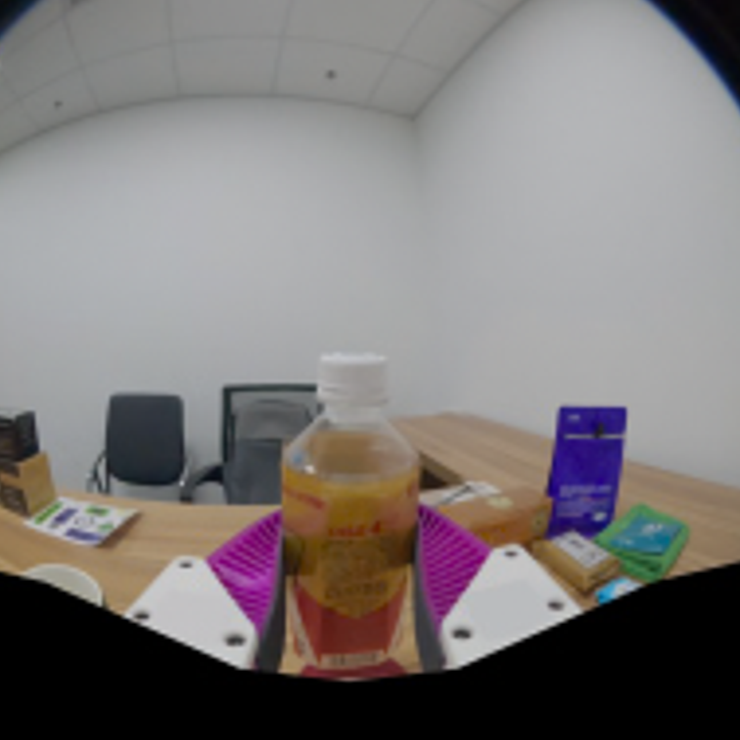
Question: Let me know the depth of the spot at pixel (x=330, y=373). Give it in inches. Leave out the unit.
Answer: 4.4

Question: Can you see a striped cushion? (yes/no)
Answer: No.

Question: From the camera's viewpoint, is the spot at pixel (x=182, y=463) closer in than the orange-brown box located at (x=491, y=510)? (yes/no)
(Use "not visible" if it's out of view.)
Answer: No.

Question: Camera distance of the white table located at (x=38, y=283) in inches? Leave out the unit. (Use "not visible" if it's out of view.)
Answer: not visible

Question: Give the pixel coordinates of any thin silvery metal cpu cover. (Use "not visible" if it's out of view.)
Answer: not visible

